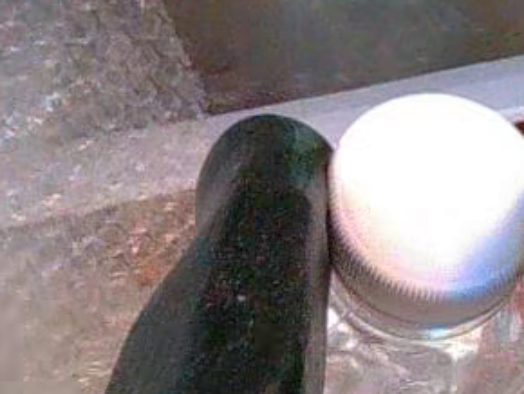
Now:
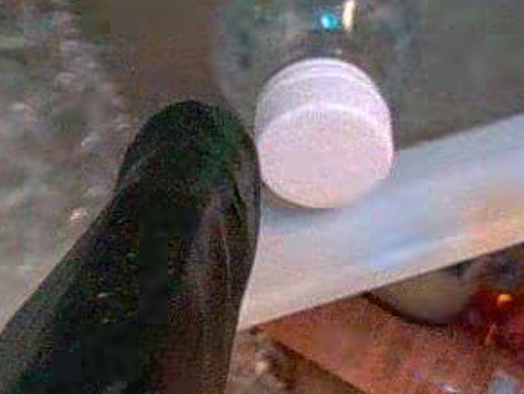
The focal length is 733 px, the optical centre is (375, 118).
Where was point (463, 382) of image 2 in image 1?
hidden
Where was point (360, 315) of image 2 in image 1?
hidden
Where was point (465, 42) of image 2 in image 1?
[383, 29]
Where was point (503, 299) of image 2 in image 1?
hidden
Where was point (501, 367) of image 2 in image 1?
hidden
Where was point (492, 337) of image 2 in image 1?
hidden
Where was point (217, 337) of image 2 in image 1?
on the gripper
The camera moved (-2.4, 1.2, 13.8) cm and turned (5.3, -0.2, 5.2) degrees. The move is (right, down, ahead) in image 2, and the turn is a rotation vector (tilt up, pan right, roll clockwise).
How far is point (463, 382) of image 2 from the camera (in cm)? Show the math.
In image 1: hidden, so can't triangulate
Estimated depth ~ 29.3 cm
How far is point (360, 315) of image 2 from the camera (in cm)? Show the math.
In image 1: hidden, so can't triangulate
Estimated depth ~ 29.5 cm
